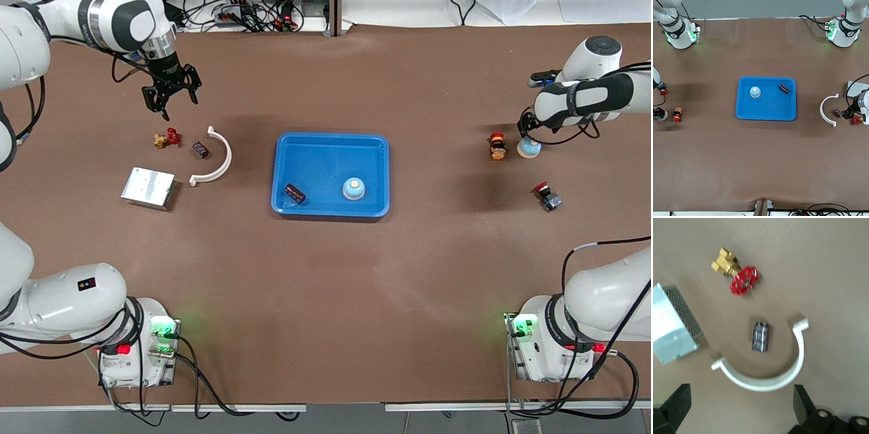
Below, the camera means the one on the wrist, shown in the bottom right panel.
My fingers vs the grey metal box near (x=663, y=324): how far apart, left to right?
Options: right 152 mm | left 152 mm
left 152 mm
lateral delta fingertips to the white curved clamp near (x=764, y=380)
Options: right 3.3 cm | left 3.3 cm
right 3.3 cm
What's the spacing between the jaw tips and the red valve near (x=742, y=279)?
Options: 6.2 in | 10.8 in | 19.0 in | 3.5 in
6.2 in
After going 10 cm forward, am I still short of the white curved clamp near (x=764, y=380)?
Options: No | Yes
Yes
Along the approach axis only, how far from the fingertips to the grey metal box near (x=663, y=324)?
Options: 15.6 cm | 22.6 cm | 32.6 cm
15.6 cm
